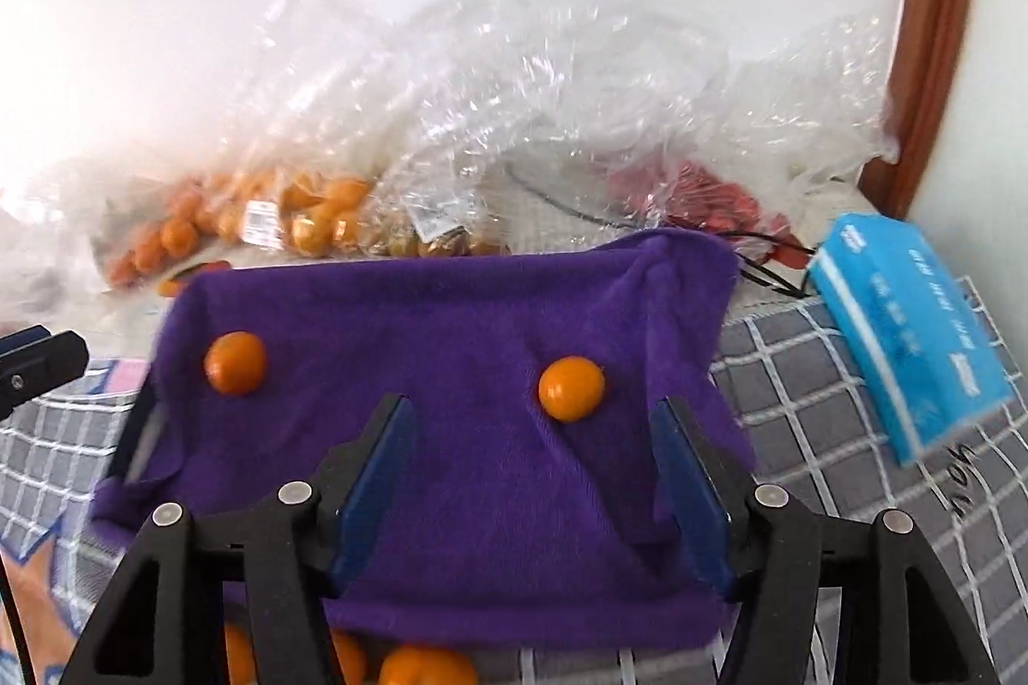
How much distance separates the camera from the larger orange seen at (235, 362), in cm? 23.4 centimetres
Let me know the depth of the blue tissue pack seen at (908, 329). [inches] 7.5 inches
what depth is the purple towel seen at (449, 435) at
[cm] 23.0 centimetres
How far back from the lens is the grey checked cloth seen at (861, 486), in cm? 18.1 centimetres
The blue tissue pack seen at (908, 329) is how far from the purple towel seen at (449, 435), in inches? 10.2 inches
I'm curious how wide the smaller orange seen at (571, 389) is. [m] 0.034 metres
